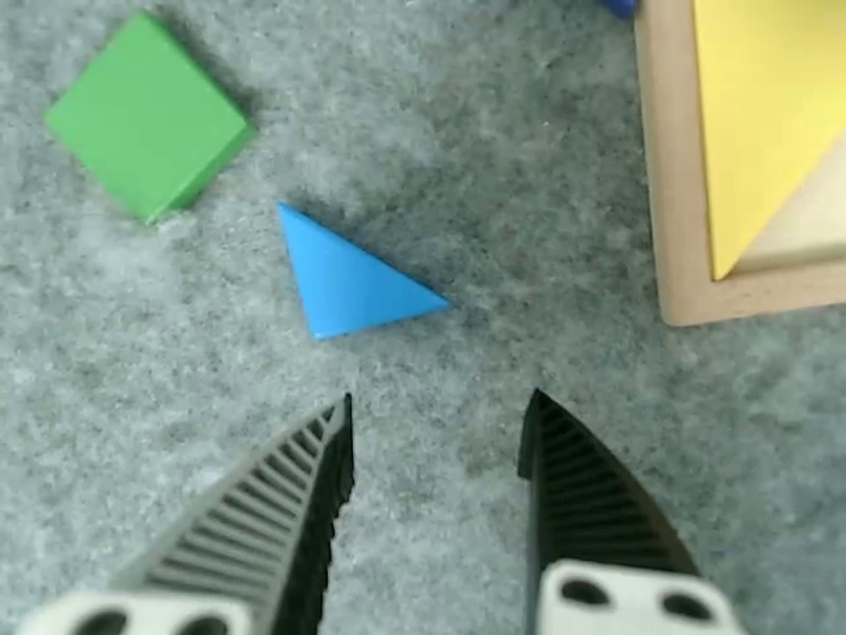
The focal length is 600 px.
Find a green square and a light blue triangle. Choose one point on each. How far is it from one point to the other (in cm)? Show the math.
Green square: at (147, 113), depth: about 13.5 cm
Light blue triangle: at (349, 283), depth: about 14.2 cm
Offset across the image: about 5.8 cm
Depth offset = 14.2 - 13.5 = 0.7 cm
Straight-line distance = sqrt(offset across the image^2 + depth offset^2) = sqrt(5.8^2 + 0.7^2) = 5.8 cm
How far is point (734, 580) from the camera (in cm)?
16.3
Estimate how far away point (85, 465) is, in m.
0.160
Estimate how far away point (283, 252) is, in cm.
14.8
